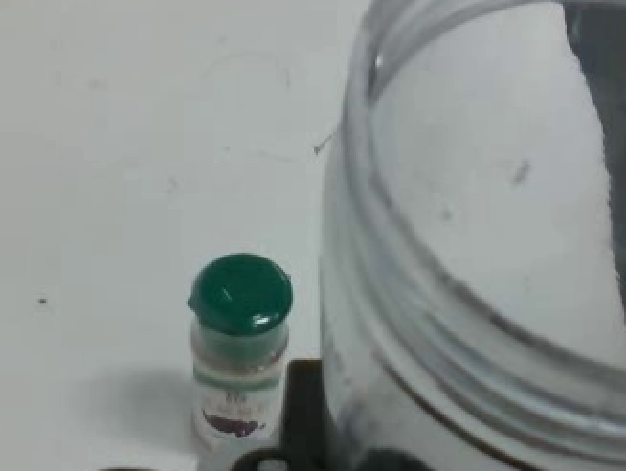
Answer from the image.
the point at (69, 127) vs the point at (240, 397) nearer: The point at (240, 397)
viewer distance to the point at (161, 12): 0.664 metres
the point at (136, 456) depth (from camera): 0.488 metres
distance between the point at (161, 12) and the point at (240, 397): 0.296 metres
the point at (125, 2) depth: 0.667 metres
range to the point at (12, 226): 0.562 metres
